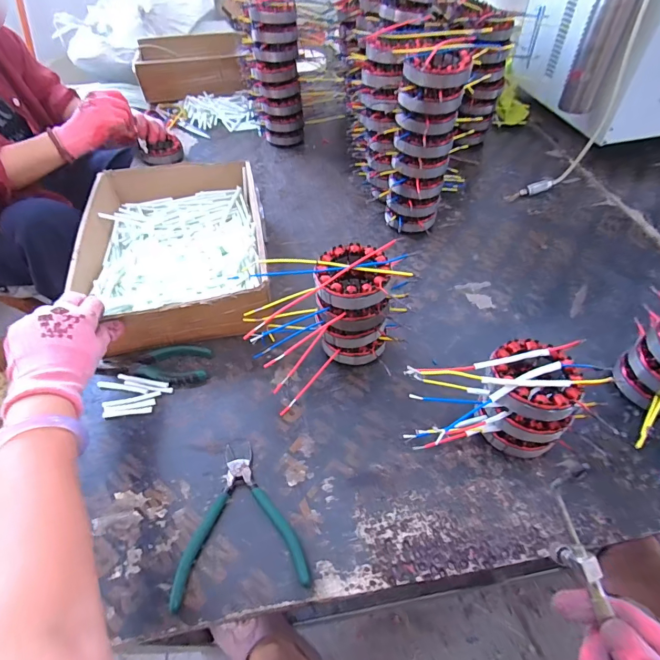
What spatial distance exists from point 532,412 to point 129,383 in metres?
0.46

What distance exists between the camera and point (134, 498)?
412 mm

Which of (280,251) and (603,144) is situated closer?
(280,251)

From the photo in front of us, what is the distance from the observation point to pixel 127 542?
38.7 centimetres

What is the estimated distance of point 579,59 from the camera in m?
0.71

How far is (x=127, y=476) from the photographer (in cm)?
42.7

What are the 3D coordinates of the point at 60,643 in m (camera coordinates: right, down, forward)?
(-0.142, 0.165, 0.210)

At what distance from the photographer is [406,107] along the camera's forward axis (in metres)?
0.56

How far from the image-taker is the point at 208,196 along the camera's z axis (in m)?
0.70

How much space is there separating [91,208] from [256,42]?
0.47 metres

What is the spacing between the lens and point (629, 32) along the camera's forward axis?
25.81 inches

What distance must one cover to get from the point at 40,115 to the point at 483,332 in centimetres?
101.3

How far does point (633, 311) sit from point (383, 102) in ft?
1.57

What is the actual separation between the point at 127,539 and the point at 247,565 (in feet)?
0.40

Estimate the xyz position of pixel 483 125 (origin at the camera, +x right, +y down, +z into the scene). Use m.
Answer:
(0.325, -0.432, 0.840)

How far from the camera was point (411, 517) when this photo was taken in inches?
15.82

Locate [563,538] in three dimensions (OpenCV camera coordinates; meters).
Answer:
(0.225, 0.201, 0.385)

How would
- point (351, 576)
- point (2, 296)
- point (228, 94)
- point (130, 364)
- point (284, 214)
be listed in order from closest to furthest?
point (351, 576) < point (130, 364) < point (284, 214) < point (2, 296) < point (228, 94)

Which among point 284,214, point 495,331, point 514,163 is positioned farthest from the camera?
point 514,163

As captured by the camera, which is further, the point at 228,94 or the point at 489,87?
the point at 228,94

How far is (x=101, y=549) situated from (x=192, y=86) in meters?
1.06

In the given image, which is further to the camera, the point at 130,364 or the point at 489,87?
the point at 489,87

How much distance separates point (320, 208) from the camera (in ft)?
2.46
